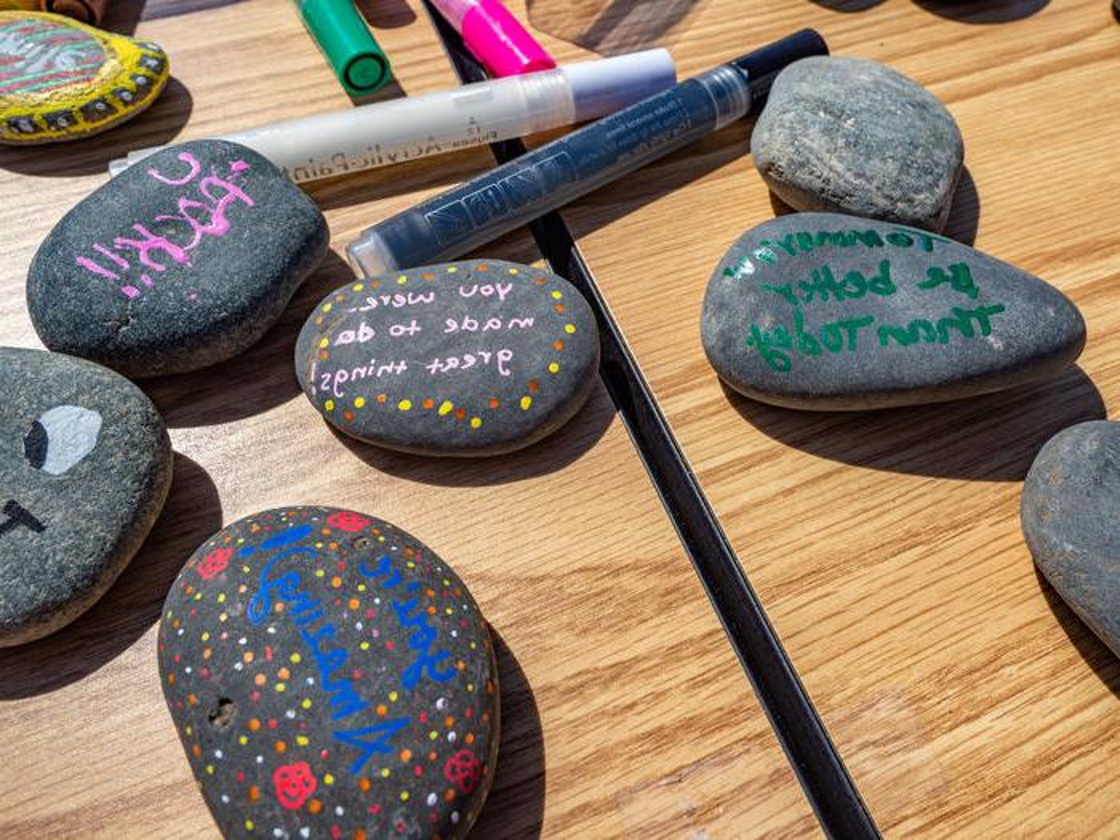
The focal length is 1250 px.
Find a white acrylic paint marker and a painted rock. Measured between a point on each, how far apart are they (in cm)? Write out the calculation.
White acrylic paint marker: pixel (450, 117), depth ≈ 31.9 cm
Painted rock: pixel (877, 316), depth ≈ 26.7 cm
Gap in the image plane ≈ 11.0 cm
Depth gap = 31.9 − 26.7 = 5.2 cm
Total distance = √(gap in the image plane² + depth gap²) = √(11.0² + 5.2²) = 12.2 cm
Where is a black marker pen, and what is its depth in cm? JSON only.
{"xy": [578, 164], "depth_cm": 30.9}
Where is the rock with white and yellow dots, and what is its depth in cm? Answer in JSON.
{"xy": [450, 359], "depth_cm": 26.6}
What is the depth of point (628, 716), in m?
0.245
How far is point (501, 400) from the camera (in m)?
0.263
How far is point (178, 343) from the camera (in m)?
0.267
